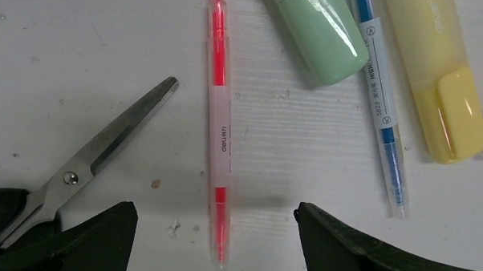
Figure out whether the black-handled scissors lies left or right of the hand. Tell me briefly.

For the black-handled scissors, it's left.

How far ahead of the fingertips is the blue pen at (376, 69), measured along the gripper's pointing direction? Tell me briefly.

The blue pen at (376, 69): 4.2 centimeters.

With respect to the gripper, is the green marker at (312, 6) located on the left or on the right? Tell me briefly.

Right, I think.

4 centimeters forward along the gripper axis — would that still leave it short of the thin red pen at (218, 38)? Return a boolean.

true

left or right for the blue pen at (376, 69)
Tell me briefly.

From what I can see, right.

What's the approach-axis offset to the yellow marker at (421, 2) from the fingertips? Tell me briefly.

5.1 centimeters along the approach axis.

Distance from the jaw tips to the green marker at (312, 6) along the approach axis? Tell me briefly.

About 4.6 centimeters.

How far to the side of the end effector does the yellow marker at (421, 2) lie? Tell me briefly.

Best guess: 8.4 centimeters to the right.

